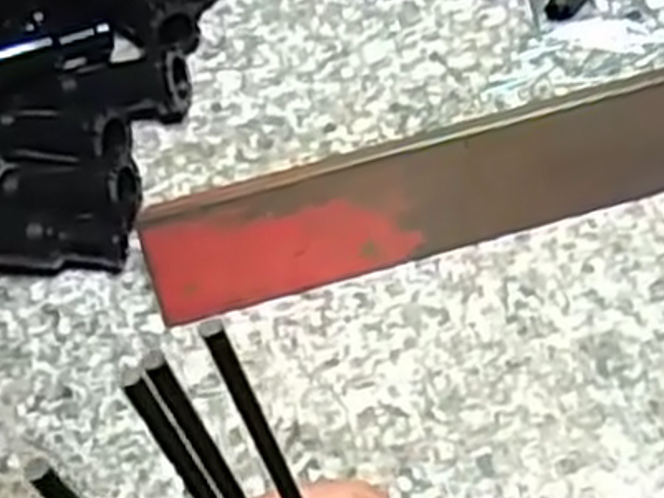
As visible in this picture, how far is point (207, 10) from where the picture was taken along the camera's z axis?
0.47m

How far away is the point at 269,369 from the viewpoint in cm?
36.9

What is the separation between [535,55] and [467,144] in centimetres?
6.3

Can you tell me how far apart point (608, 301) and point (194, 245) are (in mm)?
131

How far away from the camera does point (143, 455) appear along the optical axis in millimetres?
361

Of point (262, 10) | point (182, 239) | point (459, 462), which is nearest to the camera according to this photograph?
point (459, 462)

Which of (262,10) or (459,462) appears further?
(262,10)

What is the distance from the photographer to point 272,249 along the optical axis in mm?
381

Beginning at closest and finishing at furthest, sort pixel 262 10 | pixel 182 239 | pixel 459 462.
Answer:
pixel 459 462
pixel 182 239
pixel 262 10

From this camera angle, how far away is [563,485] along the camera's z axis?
1.093ft

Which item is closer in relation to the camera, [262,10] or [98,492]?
[98,492]

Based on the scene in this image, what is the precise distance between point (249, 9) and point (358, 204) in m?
0.12

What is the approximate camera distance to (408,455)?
0.35m

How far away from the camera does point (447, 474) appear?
341 mm

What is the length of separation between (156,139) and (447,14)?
11.8cm

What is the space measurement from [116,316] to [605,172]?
0.17 metres

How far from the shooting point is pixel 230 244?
14.94 inches

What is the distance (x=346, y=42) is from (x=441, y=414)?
0.526 feet

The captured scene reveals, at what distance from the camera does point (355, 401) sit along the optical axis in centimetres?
35.9

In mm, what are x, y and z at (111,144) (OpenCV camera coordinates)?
(-76, -36, 419)

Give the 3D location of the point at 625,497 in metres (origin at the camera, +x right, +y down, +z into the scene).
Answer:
(0.082, 0.069, 0.328)

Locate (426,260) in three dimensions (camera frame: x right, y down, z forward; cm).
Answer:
(3.1, 0.4, 38.4)

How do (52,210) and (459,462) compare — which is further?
(52,210)
